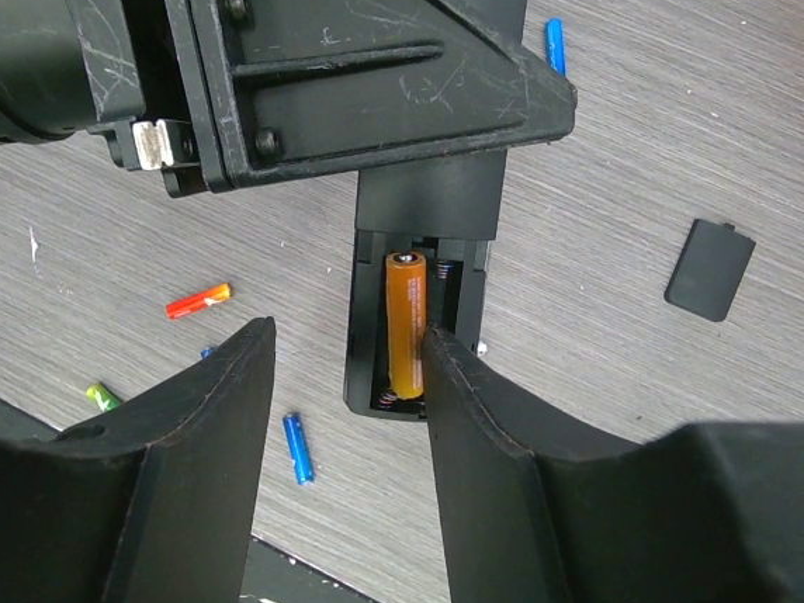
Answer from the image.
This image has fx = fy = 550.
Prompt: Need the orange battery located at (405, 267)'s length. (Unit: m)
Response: 0.041

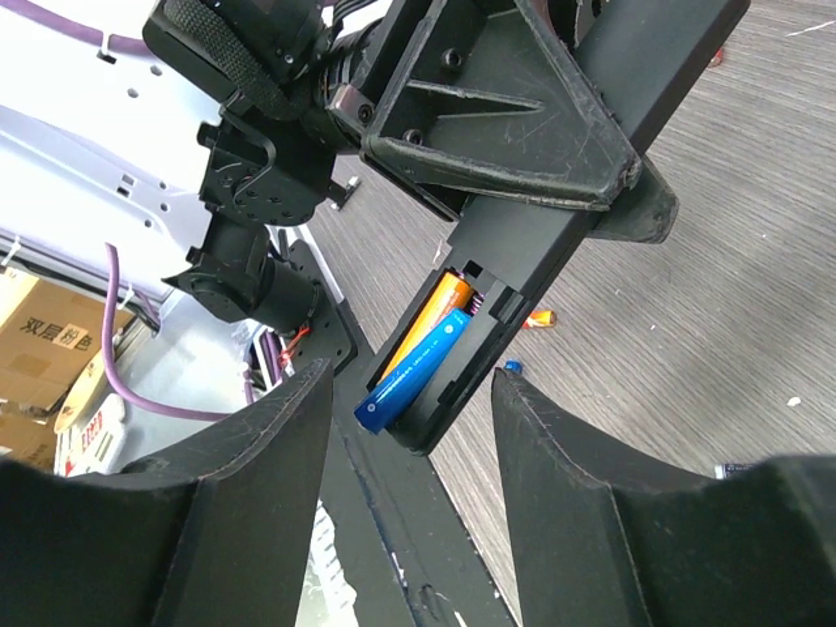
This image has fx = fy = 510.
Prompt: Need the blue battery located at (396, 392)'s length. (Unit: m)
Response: 0.043

